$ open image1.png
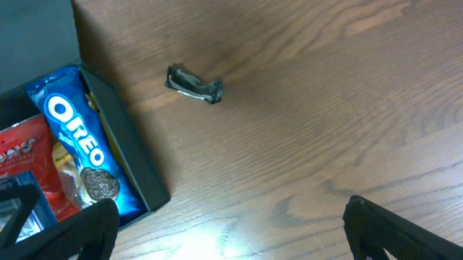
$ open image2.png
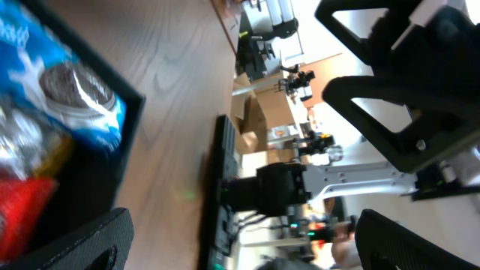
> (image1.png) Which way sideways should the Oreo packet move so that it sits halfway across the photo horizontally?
right
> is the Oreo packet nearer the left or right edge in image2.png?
left
